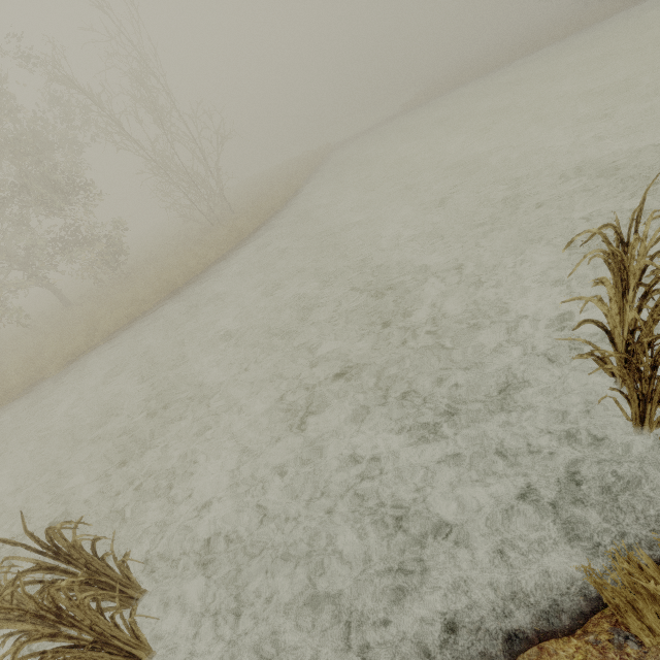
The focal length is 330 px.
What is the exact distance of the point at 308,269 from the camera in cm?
962

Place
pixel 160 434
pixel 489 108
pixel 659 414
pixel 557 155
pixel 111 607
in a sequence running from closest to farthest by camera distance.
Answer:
pixel 659 414 → pixel 111 607 → pixel 160 434 → pixel 557 155 → pixel 489 108

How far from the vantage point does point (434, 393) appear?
168 inches

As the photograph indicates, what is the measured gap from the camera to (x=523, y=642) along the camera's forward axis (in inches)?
85.2

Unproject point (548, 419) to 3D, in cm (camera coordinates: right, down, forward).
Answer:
(225, 92, 341)

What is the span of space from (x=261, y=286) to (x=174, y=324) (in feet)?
10.5

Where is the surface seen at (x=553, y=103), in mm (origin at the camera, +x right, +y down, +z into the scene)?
(8779, -8901, 12977)

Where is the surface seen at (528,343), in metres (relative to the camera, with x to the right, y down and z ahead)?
(2.56, 0.18, 4.26)

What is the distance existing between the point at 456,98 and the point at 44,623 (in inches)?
1273

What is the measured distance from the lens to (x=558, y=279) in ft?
16.3

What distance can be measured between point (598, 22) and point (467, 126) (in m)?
19.5

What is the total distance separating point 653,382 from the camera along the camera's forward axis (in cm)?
252

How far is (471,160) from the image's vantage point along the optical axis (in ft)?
37.7

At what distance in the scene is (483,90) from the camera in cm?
2280

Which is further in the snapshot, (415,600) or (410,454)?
(410,454)

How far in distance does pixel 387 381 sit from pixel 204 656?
3485 mm

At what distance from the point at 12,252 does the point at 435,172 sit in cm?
2354

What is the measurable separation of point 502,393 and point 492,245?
3755 millimetres

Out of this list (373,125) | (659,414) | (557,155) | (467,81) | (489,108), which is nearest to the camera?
(659,414)

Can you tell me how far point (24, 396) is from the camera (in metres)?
11.2

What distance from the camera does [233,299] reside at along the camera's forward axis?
10242mm

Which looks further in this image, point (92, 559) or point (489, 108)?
point (489, 108)

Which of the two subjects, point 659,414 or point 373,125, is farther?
point 373,125
